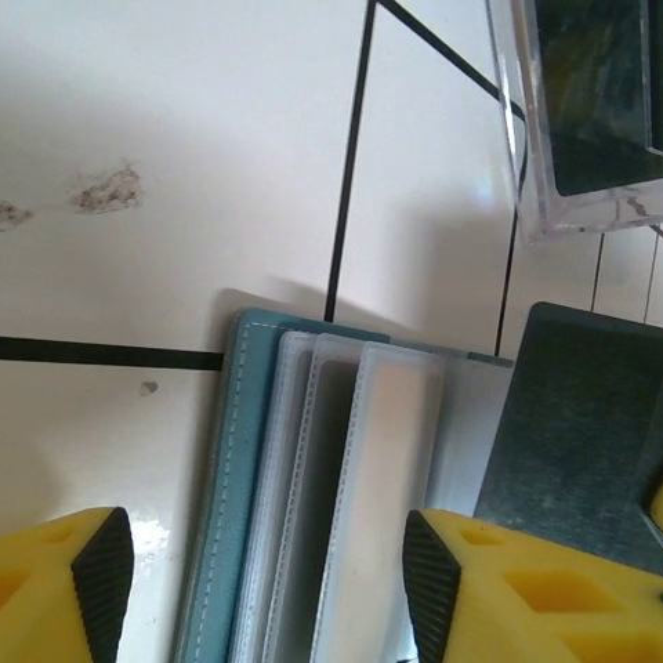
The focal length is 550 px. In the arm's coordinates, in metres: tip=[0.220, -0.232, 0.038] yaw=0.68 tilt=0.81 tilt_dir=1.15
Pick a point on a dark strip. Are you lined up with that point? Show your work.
Dark strip: pixel (365, 54)
Going straight down, the gripper lands at: (169, 482)
Offset right in the picture ≈ 0.061 m
Offset up in the picture ≈ 0.101 m
Picture right, in the arm's axes = (cos(yaw), sin(yaw)) = (cos(0.68), sin(0.68)) = (0.778, 0.629)
Picture up, in the arm's axes = (-sin(yaw), cos(yaw)) = (-0.629, 0.778)
Move = offset right × picture right + offset up × picture up = 0.061 × (0.778, 0.629) + 0.101 × (-0.629, 0.778) = (-0.016, 0.117) m
Target = tip + move = (0.220, -0.232) + (-0.016, 0.117) = (0.204, -0.115) m
Distance to move = √((-0.016)² + 0.117²) = 0.118 m
Lined up (within 0.02 m)? 0.118 ≥ 0.02, so no
